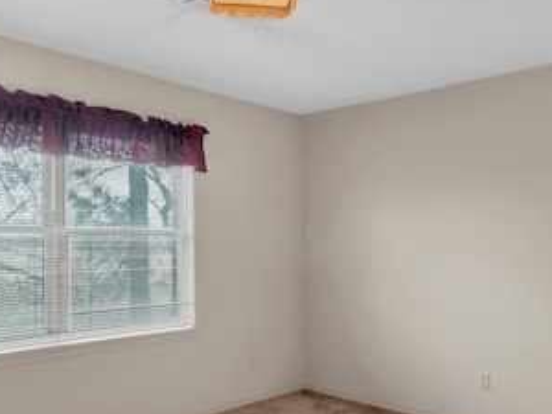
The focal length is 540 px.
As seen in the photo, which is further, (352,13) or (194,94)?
(194,94)

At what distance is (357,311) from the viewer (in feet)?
14.4

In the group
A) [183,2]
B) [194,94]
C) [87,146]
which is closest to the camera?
[183,2]

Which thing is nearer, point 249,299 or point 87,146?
point 87,146

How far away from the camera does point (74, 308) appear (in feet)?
11.3

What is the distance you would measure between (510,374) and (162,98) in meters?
3.03

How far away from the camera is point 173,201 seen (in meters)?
4.03

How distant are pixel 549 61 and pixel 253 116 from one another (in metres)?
2.22

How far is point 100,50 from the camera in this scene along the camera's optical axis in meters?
3.37

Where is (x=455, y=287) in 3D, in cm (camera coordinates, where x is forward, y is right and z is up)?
(380, 128, -58)

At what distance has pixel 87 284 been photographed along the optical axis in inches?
139

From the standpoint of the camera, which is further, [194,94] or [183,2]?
[194,94]

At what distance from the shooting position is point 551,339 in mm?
3313

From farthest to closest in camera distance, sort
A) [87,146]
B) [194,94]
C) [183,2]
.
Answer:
[194,94] → [87,146] → [183,2]

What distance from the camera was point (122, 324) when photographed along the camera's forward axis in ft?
12.1

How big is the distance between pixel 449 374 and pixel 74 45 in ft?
10.7

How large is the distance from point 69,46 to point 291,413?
2.96m

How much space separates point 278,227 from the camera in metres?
4.66

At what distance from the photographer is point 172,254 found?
4014 millimetres

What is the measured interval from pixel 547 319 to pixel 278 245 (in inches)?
85.3

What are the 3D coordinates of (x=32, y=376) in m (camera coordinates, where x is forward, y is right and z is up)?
(3.18, -1.42, -0.99)

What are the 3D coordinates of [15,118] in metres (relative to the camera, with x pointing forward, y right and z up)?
(3.14, -1.45, 0.49)

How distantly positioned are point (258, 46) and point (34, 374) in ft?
7.62
